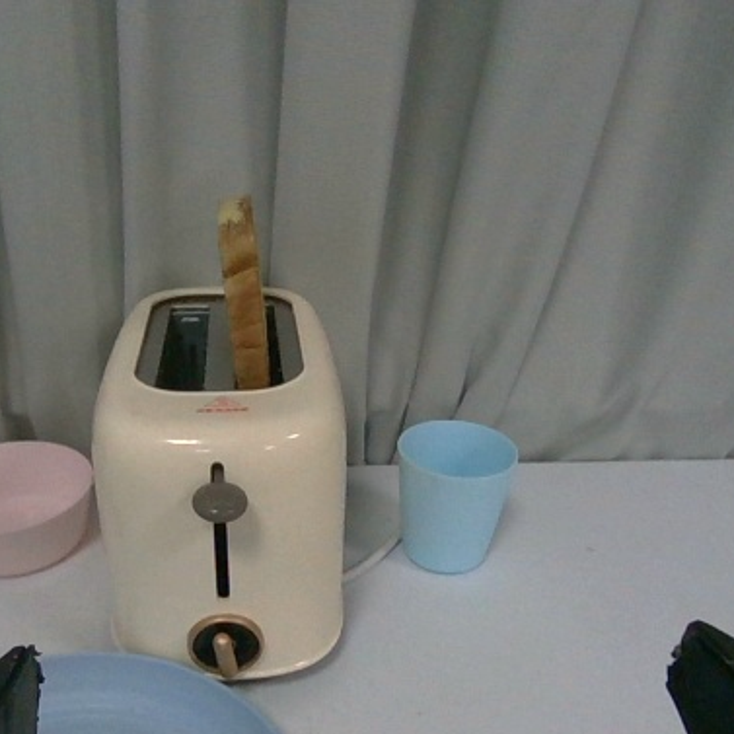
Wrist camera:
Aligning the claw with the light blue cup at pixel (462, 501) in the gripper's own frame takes 11.5 cm to the right and 18.5 cm down.
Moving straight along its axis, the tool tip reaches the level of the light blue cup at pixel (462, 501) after 33.4 cm.
